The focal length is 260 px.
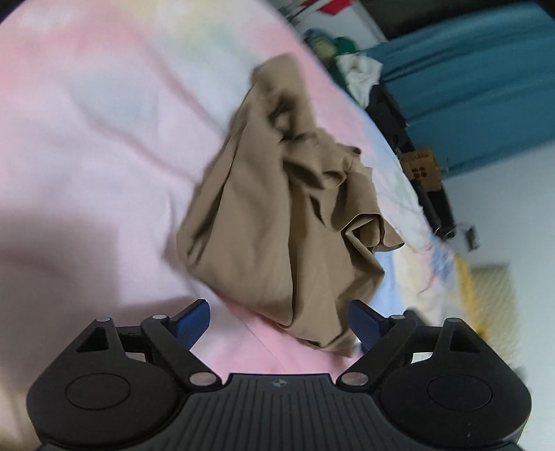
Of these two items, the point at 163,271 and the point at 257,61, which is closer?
the point at 163,271

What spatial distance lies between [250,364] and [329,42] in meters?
1.494

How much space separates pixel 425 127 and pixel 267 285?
1.954 metres

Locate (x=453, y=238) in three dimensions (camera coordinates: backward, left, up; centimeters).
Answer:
(-162.3, -128.9, 2.0)

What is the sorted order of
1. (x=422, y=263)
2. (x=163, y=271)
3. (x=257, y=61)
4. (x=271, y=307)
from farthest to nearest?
(x=422, y=263) → (x=257, y=61) → (x=271, y=307) → (x=163, y=271)

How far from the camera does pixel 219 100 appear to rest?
0.773 ft

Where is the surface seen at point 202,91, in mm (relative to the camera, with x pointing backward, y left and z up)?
(-219, 78, 149)

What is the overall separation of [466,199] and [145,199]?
2.196 metres

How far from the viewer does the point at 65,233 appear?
0.357 feet

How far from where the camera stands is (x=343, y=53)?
1068 millimetres

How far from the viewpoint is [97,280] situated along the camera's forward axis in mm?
120

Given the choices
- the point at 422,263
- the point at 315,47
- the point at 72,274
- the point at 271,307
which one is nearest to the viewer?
the point at 72,274

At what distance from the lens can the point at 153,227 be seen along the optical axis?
157 millimetres

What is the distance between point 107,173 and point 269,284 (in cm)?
13.4

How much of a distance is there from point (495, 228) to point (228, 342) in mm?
2029

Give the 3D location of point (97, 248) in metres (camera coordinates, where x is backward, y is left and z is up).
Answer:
(-0.124, 0.106, -0.004)

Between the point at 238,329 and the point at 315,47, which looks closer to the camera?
the point at 238,329

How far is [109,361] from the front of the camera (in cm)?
5.8

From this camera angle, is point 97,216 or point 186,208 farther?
point 186,208

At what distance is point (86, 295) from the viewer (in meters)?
0.113

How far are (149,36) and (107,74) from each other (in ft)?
0.265

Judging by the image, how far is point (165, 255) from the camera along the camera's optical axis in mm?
160

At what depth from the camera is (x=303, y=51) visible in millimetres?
449
